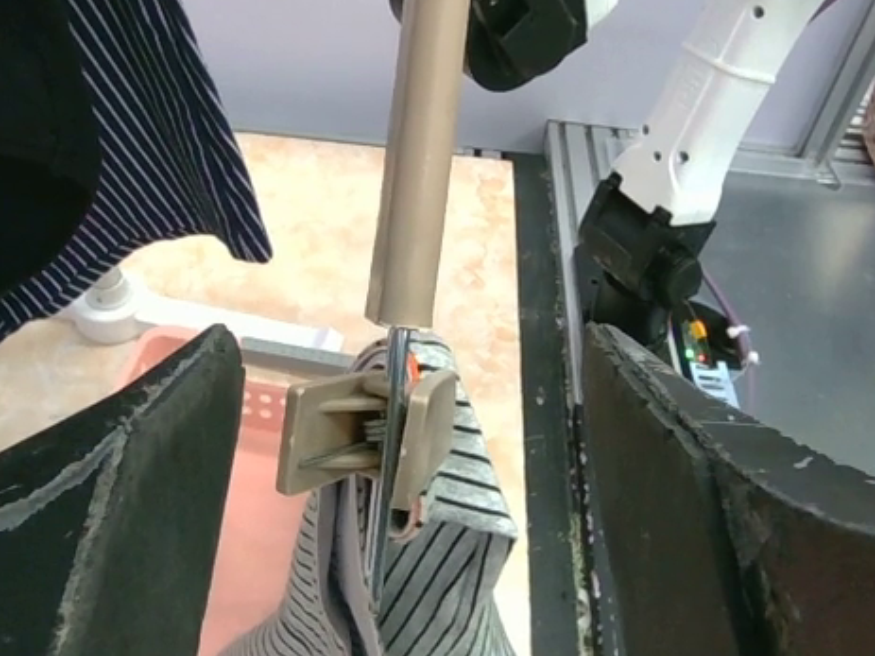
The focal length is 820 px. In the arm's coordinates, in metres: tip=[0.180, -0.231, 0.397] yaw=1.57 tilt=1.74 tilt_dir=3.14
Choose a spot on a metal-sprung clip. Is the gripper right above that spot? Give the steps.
Metal-sprung clip: pixel (333, 433)
Going straight down, the gripper lands at: (409, 346)
Gap right in the picture ≈ -0.013 m
Gap up in the picture ≈ -0.010 m
Picture right, in the arm's axes = (cos(yaw), sin(yaw)) = (cos(1.57), sin(1.57)) = (0.001, 1.000)
Picture up, in the arm's axes = (-sin(yaw), cos(yaw)) = (-1.000, 0.001)
Move = gap right × picture right + gap up × picture up = -0.013 × (0.001, 1.000) + (-0.010) × (-1.000, 0.001) = (0.010, -0.013) m
Target = tip + move = (0.180, -0.231) + (0.010, -0.013) = (0.190, -0.244) m
Length of the move = √(0.010² + (-0.013)²) = 0.016 m
Lined up (within 0.02 m)? 0.016 < 0.02, so yes
